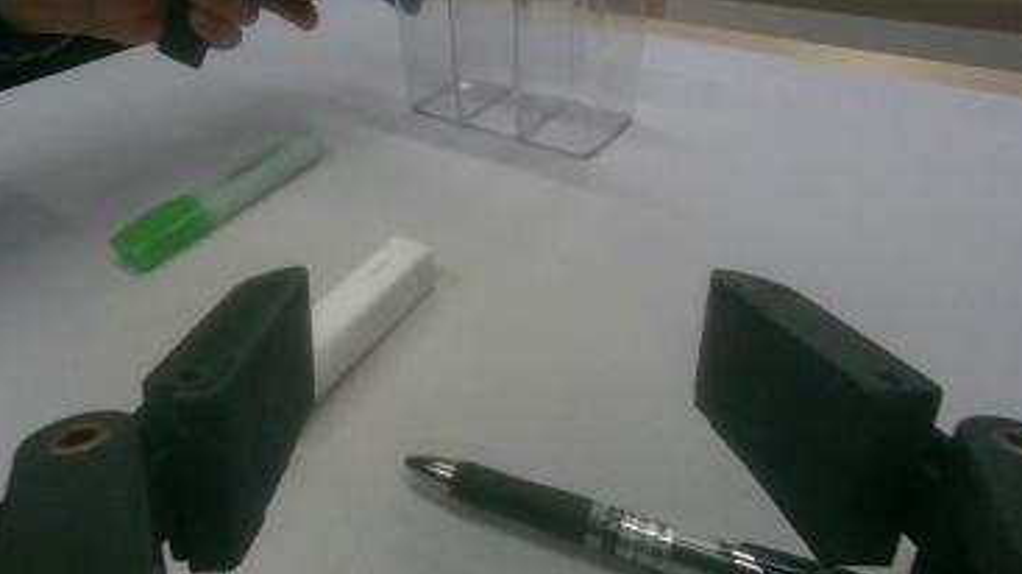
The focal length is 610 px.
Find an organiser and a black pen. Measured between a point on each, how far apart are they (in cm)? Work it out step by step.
Organiser: pixel (522, 4), depth: about 28.7 cm
Black pen: pixel (747, 569), depth: about 14.6 cm
Gap in the image plane: about 20.2 cm
Depth gap = 28.7 - 14.6 = 14.1 cm
Distance = sqrt(gap in the image plane^2 + depth gap^2) = sqrt(20.2^2 + 14.1^2) = 24.6 cm
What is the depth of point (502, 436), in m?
0.192
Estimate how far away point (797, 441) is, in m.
0.078
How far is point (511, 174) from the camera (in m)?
0.314
